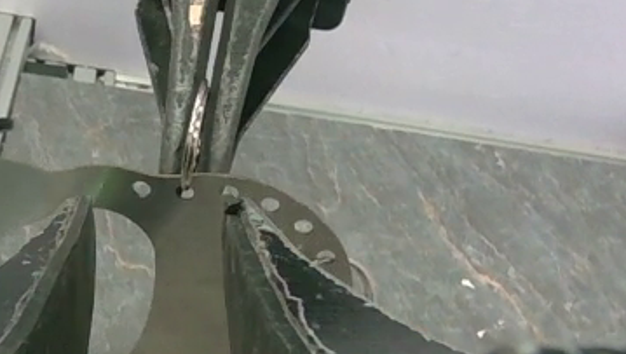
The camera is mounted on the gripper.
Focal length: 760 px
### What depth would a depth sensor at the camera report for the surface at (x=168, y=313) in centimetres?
16.7cm

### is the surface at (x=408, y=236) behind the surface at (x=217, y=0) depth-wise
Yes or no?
yes

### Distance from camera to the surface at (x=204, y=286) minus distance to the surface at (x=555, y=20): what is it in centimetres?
-63.4cm

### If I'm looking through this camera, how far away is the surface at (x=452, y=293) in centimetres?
62.6cm

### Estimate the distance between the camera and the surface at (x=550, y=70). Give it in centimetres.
84.9cm

